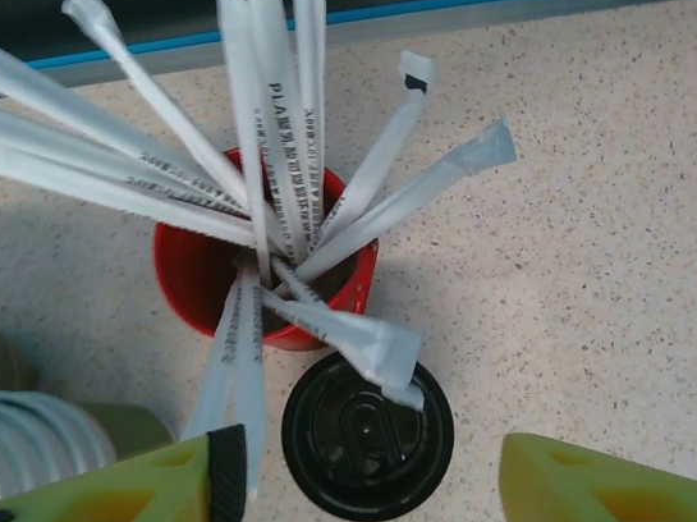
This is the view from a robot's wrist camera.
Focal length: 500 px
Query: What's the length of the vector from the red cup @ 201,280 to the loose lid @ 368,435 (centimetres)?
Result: About 12 cm
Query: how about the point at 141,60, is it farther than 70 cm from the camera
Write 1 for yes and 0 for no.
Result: 0
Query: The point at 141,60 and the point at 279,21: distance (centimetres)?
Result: About 26 cm
